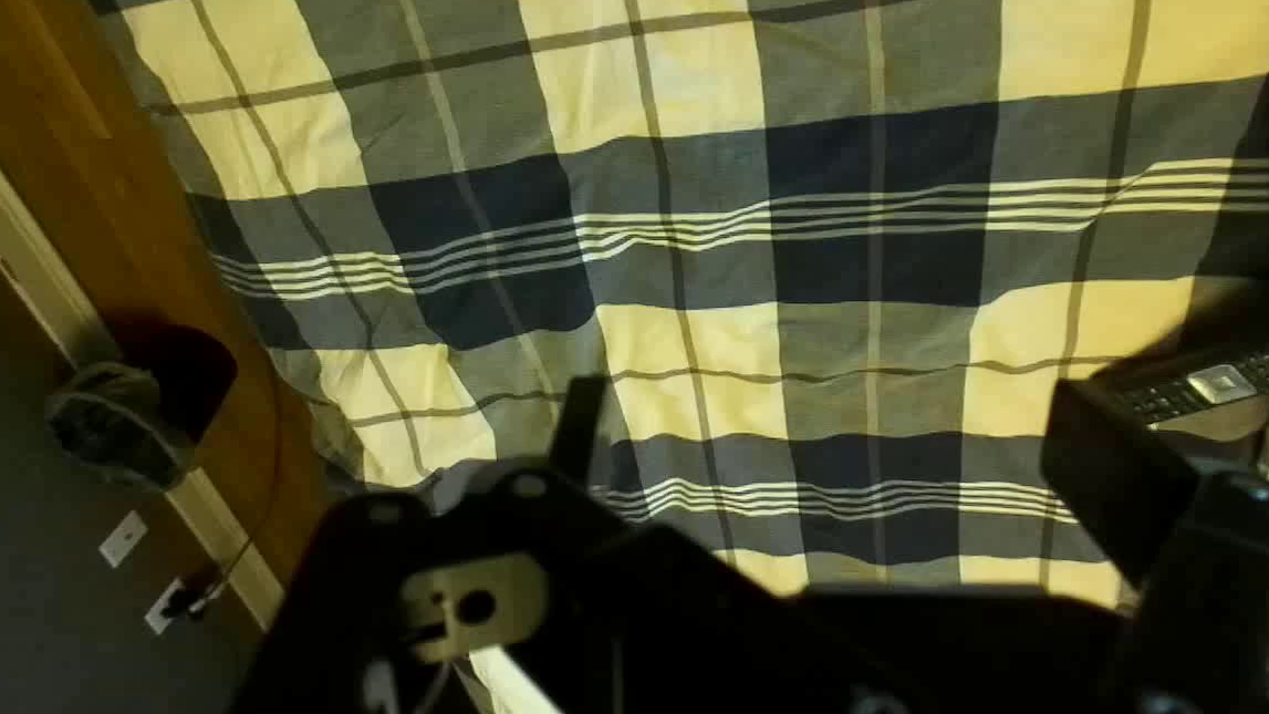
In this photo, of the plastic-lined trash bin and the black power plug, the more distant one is the black power plug.
